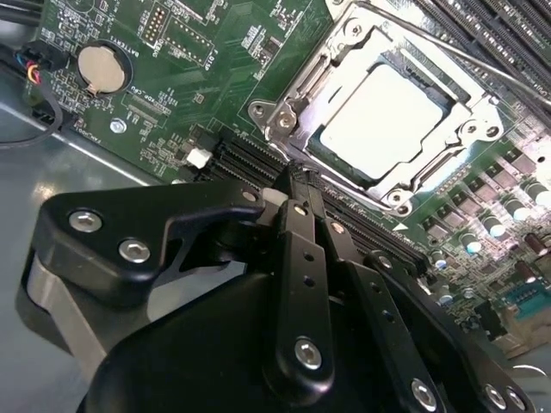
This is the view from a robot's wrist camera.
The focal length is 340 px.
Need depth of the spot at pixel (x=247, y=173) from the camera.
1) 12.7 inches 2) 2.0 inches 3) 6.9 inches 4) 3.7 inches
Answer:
3) 6.9 inches
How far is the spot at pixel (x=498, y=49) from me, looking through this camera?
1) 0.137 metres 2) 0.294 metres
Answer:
1) 0.137 metres
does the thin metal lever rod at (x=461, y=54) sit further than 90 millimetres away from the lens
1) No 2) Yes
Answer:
2) Yes
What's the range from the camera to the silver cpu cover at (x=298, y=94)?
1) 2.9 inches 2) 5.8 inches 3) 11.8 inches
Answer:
2) 5.8 inches
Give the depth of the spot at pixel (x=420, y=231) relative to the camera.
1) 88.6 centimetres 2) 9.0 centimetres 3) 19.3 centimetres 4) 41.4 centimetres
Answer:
3) 19.3 centimetres
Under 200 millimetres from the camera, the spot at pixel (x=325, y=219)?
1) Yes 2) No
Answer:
1) Yes
